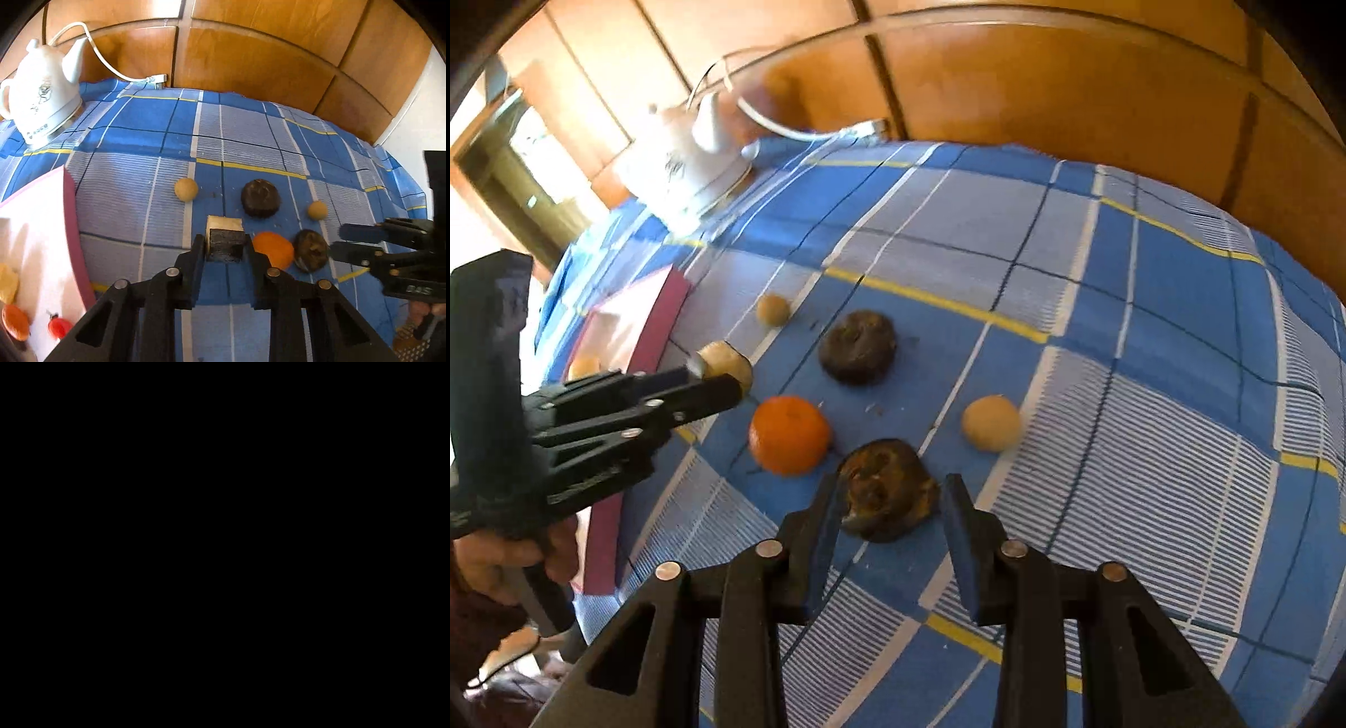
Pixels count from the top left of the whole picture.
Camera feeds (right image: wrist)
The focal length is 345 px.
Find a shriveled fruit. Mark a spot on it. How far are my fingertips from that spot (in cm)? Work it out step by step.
Where the fingertips would meet: at (893, 486), depth ≈ 12.9 cm
Shriveled fruit: at (887, 491), depth ≈ 14.0 cm
Forward = object depth − fingertip depth = 14.0 − 12.9 = 1.1 cm
Right of the fingertips ≈ -0.2 cm
Down from the fingertips ≈ 0.5 cm
Distance = √(forward² + right² + down²) = √(1.1² + (-0.2)² + 0.5²) = 1.2 cm
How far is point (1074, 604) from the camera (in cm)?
6.1
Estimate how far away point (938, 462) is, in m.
0.164
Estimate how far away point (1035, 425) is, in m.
0.158
